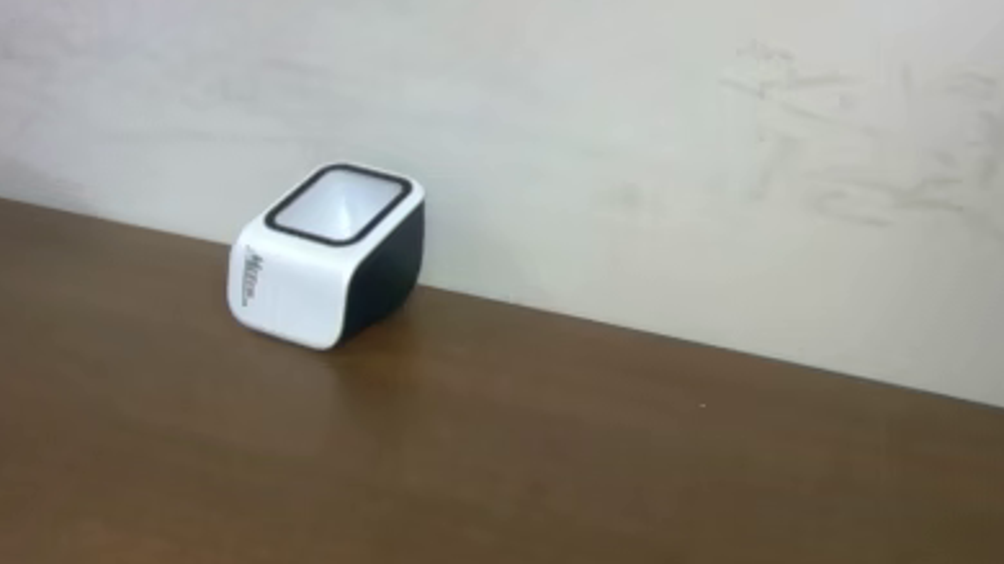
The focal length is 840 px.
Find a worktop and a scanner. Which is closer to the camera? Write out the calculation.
Worktop: at (670, 529), depth ≈ 42.4 cm
Scanner: at (328, 256), depth ≈ 52.2 cm
Depths: 42.4 < 52.2
Closer to the camera: worktop
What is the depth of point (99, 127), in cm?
65.8
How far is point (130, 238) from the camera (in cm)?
66.6
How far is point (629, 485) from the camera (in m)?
0.455
